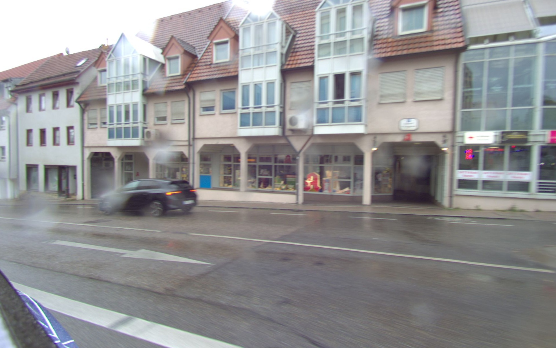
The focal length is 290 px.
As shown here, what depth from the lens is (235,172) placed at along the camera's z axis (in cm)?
1917

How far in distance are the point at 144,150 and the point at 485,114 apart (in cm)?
1816

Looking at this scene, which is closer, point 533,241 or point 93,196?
point 533,241

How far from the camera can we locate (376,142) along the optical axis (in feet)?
41.9

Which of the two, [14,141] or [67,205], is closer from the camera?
[67,205]

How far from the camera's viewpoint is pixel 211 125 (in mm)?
16275

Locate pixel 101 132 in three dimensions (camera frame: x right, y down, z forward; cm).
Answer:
(-1197, -275, 2012)

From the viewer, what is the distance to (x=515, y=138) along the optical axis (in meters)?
10.8

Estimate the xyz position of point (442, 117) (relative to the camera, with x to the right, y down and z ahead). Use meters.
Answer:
(6.79, -2.17, 11.64)

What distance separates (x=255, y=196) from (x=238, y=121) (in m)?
3.89

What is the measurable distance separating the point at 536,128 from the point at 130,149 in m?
21.0

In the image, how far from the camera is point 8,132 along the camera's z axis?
2579 centimetres

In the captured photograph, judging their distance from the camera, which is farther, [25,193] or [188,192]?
[25,193]

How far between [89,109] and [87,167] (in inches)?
161

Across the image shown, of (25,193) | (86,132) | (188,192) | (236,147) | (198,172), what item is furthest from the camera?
(25,193)

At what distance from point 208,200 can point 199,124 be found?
6862 millimetres

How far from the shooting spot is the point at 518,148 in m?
10.8

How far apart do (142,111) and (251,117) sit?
7862mm

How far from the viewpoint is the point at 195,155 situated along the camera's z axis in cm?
1690

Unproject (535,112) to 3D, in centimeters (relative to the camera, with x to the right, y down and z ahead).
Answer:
(964, -217, 1063)

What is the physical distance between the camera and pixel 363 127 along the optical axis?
12.3 metres

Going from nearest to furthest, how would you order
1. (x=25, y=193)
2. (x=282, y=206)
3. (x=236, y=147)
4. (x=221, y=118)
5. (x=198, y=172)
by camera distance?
(x=282, y=206) → (x=221, y=118) → (x=198, y=172) → (x=236, y=147) → (x=25, y=193)

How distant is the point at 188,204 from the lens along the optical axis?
33.3ft
